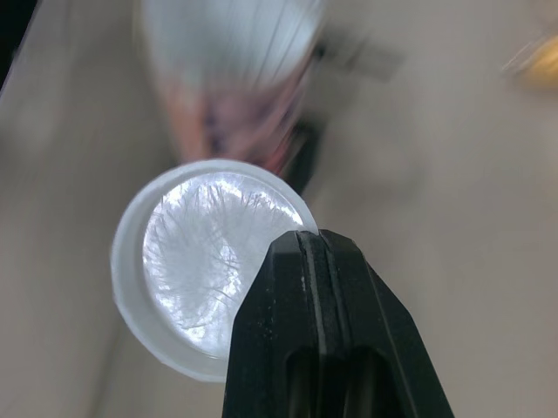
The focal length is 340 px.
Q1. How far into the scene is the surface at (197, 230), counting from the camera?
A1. About 11.0 centimeters.

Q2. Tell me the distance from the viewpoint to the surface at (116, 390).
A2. Around 17.3 centimeters.

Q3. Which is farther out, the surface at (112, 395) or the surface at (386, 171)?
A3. Farther: the surface at (386, 171)

